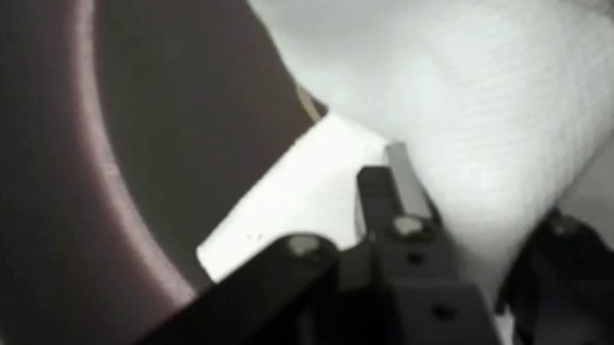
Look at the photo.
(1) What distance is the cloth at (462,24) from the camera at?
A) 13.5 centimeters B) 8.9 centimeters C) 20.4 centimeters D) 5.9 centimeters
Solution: A
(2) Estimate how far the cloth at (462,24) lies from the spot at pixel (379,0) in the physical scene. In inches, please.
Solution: 0.7 inches
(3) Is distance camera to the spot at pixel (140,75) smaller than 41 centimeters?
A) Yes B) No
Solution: A
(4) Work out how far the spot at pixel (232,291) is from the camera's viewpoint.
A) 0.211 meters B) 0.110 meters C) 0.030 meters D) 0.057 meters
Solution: B
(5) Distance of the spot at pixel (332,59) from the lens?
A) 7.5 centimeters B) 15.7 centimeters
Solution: B
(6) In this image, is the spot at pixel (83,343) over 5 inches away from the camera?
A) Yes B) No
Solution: A
